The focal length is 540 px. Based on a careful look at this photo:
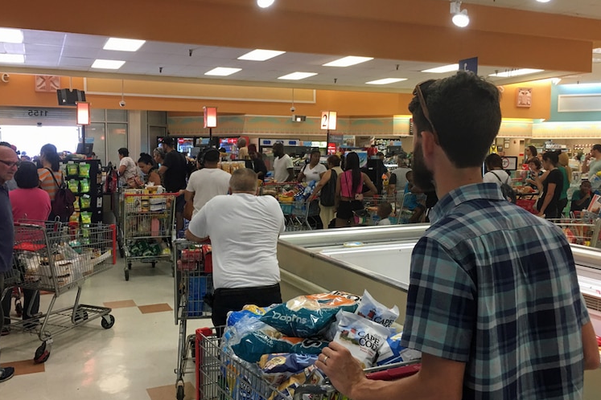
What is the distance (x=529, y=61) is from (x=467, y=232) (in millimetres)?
9939

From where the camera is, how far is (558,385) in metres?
1.15

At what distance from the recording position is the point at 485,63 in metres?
9.47

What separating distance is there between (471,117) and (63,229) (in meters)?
4.26

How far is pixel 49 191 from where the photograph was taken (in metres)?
6.73

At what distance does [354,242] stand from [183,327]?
1.39m

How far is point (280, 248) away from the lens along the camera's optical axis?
356 centimetres

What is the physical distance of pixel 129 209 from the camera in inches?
267

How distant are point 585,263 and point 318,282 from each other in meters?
1.39

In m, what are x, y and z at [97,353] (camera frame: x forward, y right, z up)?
(4.41, -1.69, -1.28)

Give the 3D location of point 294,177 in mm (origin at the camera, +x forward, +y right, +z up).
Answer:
(10872, -133, 448)

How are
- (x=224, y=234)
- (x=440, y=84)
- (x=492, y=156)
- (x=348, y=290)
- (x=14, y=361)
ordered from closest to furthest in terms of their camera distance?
(x=440, y=84) → (x=348, y=290) → (x=224, y=234) → (x=14, y=361) → (x=492, y=156)

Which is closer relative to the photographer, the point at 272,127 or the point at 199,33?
the point at 199,33

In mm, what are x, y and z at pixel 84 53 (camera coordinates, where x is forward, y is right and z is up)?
(9149, -3710, 2525)

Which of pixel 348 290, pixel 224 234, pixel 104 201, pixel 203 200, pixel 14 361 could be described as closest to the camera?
pixel 348 290

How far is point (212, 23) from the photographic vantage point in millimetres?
7624

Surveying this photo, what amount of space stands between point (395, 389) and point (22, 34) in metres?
8.26

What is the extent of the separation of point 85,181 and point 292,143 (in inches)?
399

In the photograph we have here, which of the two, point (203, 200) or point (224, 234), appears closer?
point (224, 234)

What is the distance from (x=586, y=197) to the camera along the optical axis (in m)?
8.40

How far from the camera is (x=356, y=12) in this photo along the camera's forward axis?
7.80 m

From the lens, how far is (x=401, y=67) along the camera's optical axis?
1075 cm

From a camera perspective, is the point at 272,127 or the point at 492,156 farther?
the point at 272,127
